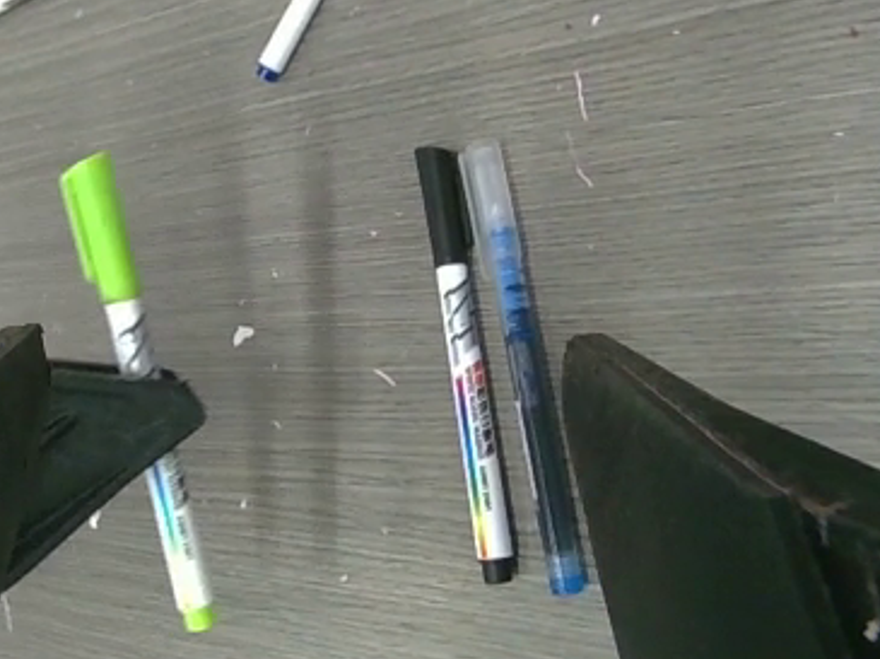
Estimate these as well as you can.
Pulling a string tight with the green-ended pen @ (90, 191) as the anchor and the blue pen @ (485, 177) as the far end, which way does it stretch in the image, right or left?
Answer:
Right
Which side of the gripper, right or left, faces away from the blue pen @ (485, 177) in the camera image?
Answer:
Left
